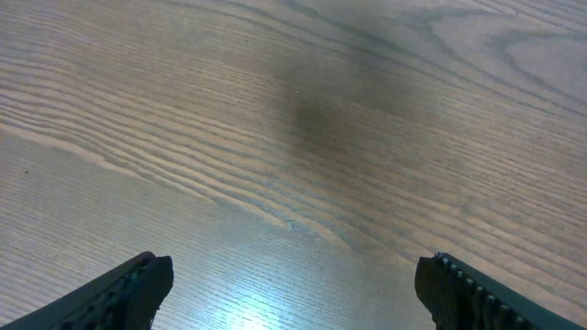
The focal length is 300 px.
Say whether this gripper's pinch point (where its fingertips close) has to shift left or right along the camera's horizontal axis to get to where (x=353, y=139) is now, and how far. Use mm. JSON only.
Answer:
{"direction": "right", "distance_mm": 60}

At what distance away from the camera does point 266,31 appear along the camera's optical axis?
1.068ft

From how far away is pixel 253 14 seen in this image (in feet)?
1.08

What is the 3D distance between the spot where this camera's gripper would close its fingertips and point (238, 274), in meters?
0.21

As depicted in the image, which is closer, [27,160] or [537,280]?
[537,280]

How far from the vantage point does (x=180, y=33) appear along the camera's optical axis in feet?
1.07

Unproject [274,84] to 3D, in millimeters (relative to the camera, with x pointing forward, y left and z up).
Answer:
(314, 22, 85)

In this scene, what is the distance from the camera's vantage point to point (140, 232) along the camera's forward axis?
0.956ft

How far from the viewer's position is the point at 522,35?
1.041 ft

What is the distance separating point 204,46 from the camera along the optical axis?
32.4 centimetres

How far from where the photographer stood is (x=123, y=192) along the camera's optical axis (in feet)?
0.98

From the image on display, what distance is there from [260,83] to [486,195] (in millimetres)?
254

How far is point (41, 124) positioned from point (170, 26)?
172mm

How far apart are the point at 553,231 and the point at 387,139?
7.04 inches

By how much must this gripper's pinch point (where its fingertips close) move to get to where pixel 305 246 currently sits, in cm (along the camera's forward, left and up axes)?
(19.0, -1.1, -4.4)

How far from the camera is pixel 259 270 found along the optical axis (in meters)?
0.28

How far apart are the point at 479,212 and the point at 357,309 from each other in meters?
0.15

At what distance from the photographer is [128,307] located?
0.255ft

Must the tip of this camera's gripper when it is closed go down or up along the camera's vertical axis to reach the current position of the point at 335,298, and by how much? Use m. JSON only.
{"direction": "down", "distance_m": 0.090}

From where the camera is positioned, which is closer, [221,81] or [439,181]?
[439,181]

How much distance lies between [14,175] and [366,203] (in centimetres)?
36.1

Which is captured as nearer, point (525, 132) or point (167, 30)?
point (525, 132)

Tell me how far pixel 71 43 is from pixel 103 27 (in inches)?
1.51

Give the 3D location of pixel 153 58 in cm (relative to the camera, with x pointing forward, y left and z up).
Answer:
(32.3, 15.5, 11.7)

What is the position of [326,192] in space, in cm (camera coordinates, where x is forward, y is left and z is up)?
(29.4, -3.0, -2.6)
